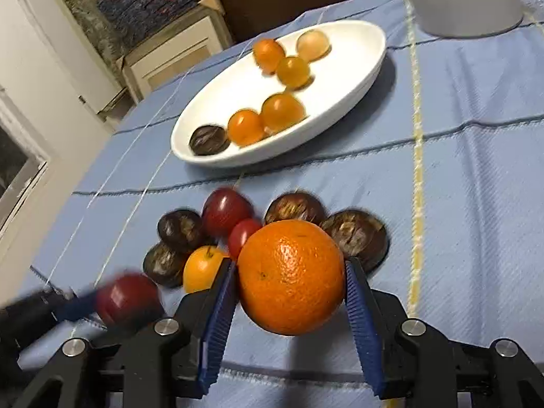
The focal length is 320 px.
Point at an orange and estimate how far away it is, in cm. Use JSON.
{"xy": [290, 266], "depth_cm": 10.7}
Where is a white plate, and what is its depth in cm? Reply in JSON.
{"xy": [346, 73], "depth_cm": 32.4}
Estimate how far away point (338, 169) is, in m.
0.241
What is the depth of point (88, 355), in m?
0.062
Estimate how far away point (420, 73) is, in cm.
27.7
